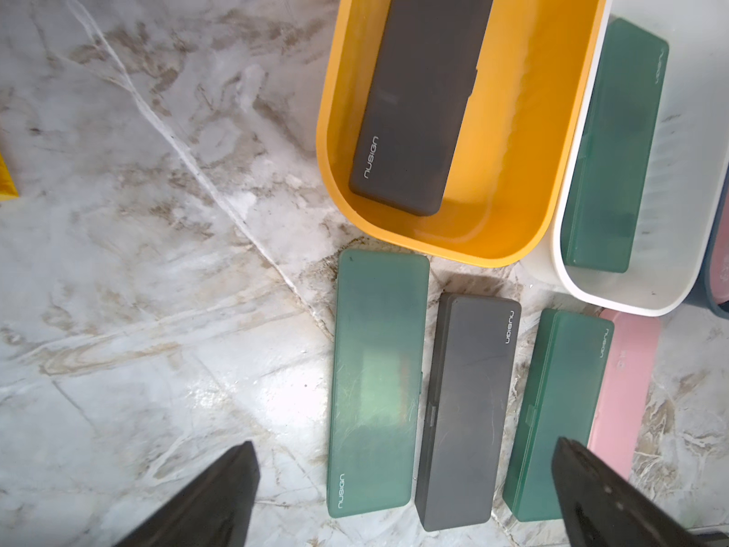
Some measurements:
> If a printed copy of the photo were rotated by 180 degrees twice, where would the yellow bin seen at (488, 226) be, right or left? Format: JSON
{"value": "right"}
> Sweeping sideways from the photo's centre, which direction gets you to the pink case seen at (621, 403) before you hit the edge, left or right? Format: JSON
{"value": "right"}
> Turning the image 90 degrees counterclockwise, in which half would the pink case seen at (621, 403) land, bottom or top? Format: JSON
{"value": "top"}
